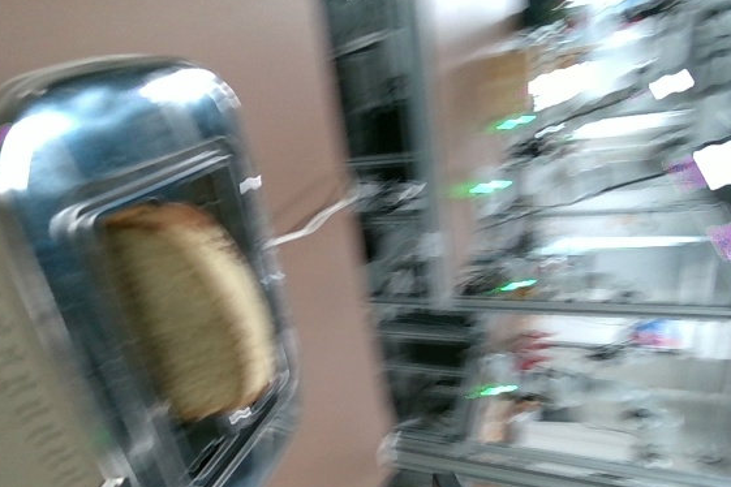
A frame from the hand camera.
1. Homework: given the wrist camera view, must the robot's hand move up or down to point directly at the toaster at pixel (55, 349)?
Up
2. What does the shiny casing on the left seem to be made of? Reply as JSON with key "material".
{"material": "metal"}
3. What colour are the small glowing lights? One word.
Green
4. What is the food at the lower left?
A slice of bread
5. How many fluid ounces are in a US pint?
16 fluid ounces
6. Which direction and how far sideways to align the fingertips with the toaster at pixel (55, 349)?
Left 3.4 inches
